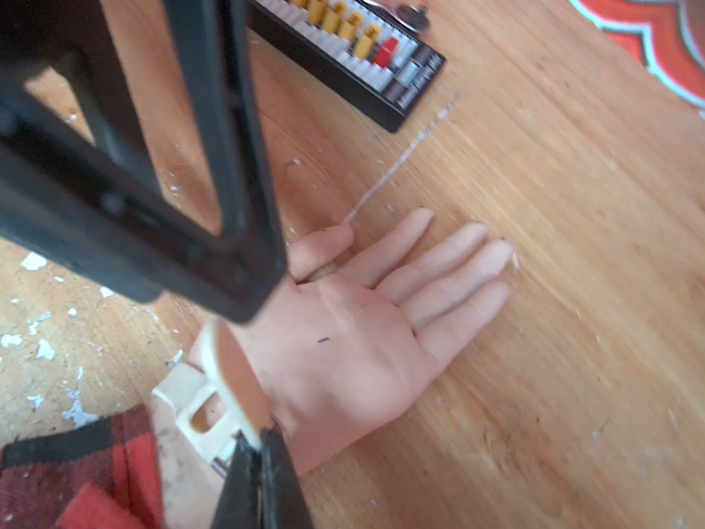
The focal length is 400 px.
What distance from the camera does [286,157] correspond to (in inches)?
9.36

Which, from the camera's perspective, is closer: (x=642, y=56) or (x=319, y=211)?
(x=319, y=211)

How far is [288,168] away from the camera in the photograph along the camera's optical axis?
23.6cm

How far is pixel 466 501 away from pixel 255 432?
0.520 ft

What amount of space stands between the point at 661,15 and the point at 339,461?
0.468 metres

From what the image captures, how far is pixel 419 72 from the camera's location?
10.95 inches

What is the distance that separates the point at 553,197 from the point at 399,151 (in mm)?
113

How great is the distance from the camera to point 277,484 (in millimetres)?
77

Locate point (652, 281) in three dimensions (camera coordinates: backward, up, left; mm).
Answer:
(-312, -8, -188)

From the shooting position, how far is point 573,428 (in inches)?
9.78

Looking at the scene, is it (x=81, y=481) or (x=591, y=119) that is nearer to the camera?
(x=81, y=481)

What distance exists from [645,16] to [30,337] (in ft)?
1.807

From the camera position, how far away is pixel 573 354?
0.266 metres

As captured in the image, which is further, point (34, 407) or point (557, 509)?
point (557, 509)

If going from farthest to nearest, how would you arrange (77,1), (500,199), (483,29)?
(483,29)
(500,199)
(77,1)

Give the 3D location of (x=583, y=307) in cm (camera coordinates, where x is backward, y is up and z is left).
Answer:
(-28.2, -2.2, -13.4)

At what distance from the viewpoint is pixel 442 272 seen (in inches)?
8.25

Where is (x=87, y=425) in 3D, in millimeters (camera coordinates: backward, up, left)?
(-145, -62, 107)

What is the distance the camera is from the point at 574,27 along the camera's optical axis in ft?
1.320

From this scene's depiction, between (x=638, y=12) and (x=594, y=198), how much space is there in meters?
0.226

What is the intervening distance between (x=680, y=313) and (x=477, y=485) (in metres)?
0.187

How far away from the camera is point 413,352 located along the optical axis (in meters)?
0.196

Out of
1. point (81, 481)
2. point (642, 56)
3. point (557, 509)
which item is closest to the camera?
point (81, 481)
